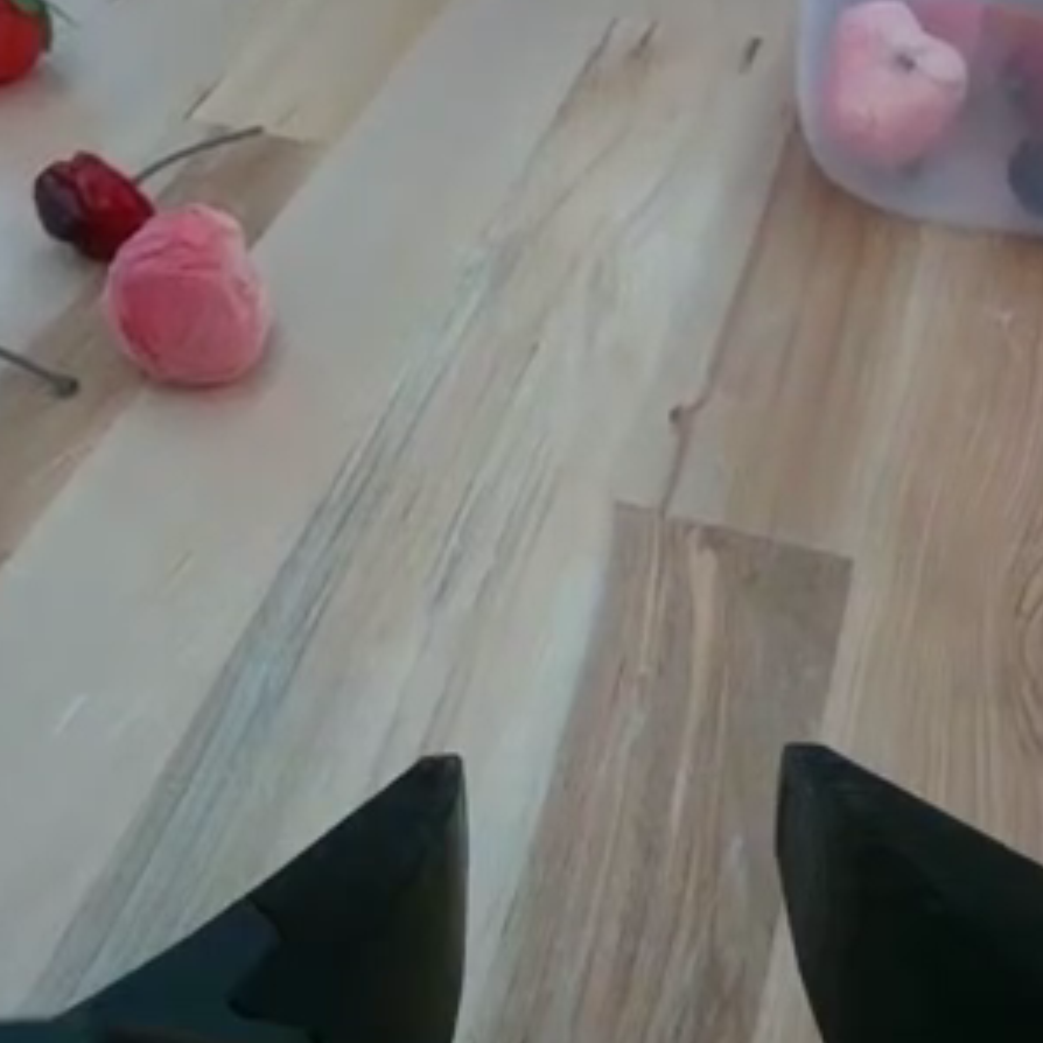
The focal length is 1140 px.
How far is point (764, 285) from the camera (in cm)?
22.7
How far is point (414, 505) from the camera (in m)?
0.192
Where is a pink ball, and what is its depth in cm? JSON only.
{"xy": [187, 295], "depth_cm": 19.6}
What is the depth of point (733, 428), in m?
0.202
